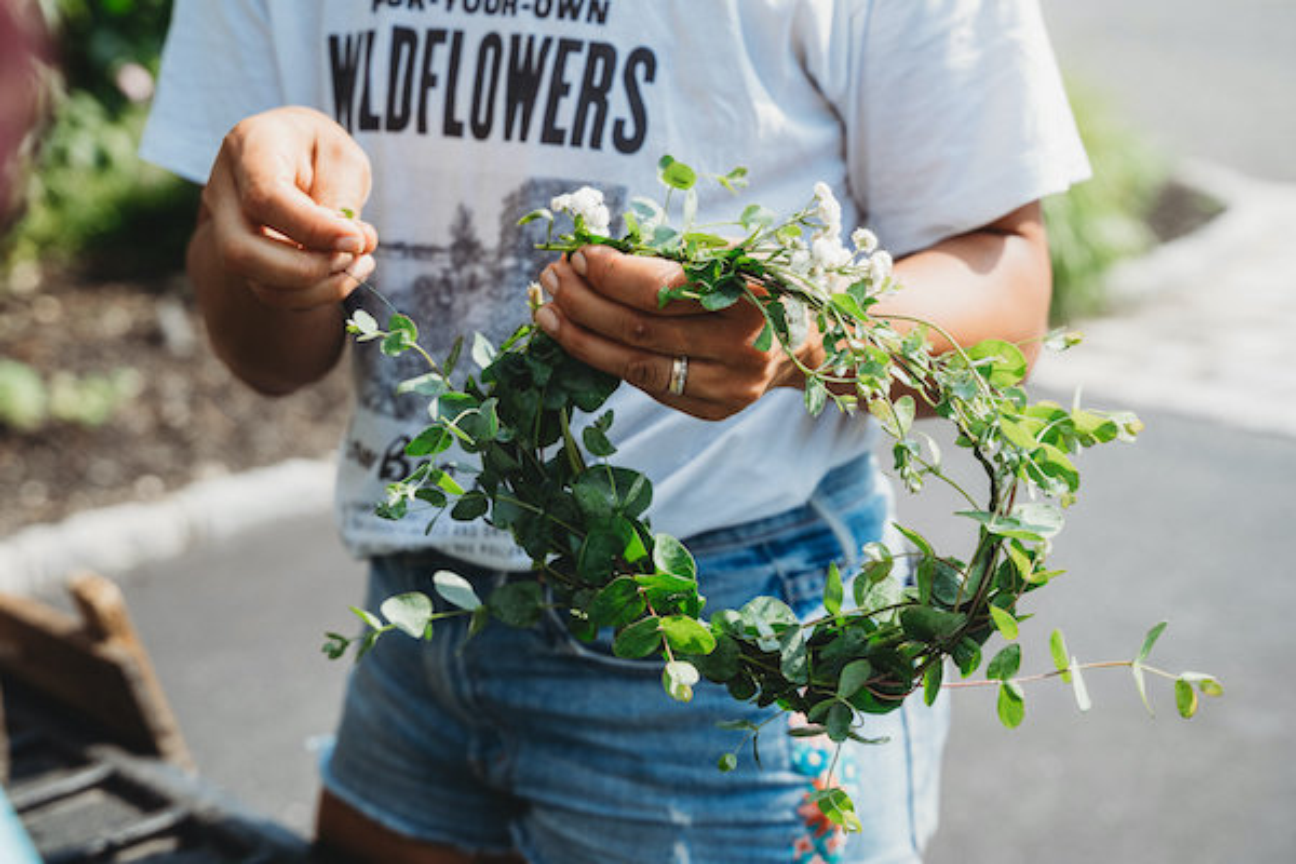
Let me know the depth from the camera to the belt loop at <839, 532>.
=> approx. 1143 mm
